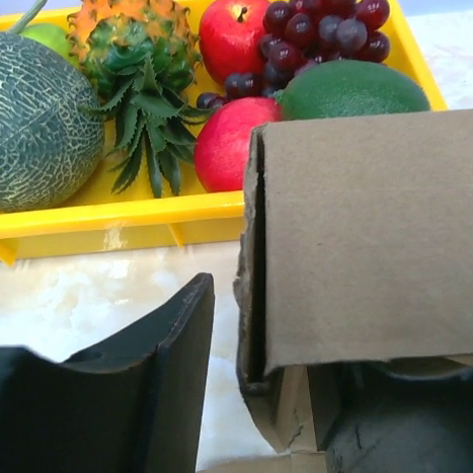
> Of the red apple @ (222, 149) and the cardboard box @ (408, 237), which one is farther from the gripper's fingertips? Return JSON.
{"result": "red apple"}
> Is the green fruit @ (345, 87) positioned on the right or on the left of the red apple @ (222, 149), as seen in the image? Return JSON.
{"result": "right"}
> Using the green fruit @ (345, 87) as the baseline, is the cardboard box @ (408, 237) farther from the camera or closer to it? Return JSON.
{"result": "closer"}
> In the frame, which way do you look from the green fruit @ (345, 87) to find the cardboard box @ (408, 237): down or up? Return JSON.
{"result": "down"}
